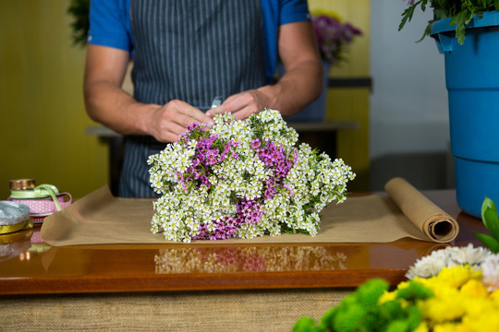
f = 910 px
[request] What is the true 3D distance from the roll of kraft paper seen at (422, 211) to the brown kraft paper seen at (334, 222)? Round it.
[reply] The distance is about 0.2 meters.
[request] Give the true size of the brown kraft paper seen at (334, 222) along its longest axis. Round it.
[reply] It measures roughly 0.8 meters.
[request] i need the depth for the roll of kraft paper seen at (422, 211)
Round it.
[reply] Looks like 1.6 meters.
